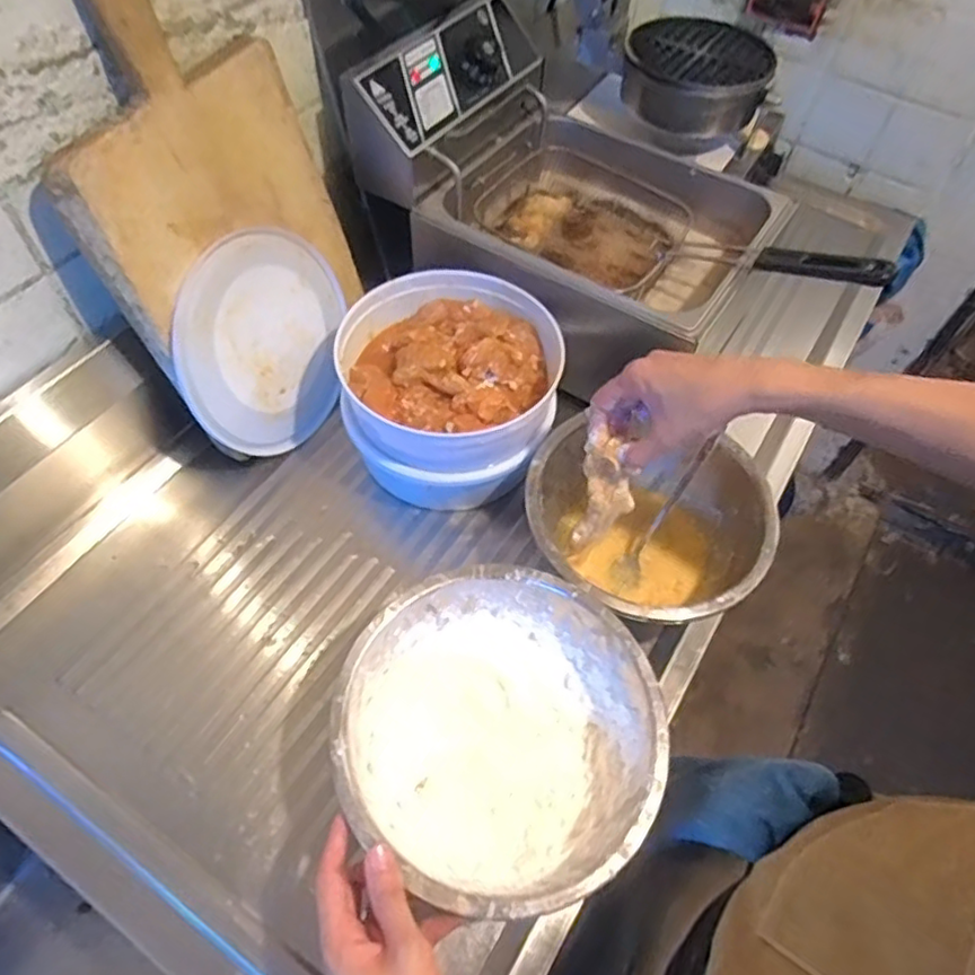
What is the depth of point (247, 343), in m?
0.65
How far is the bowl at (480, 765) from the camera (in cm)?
51.7
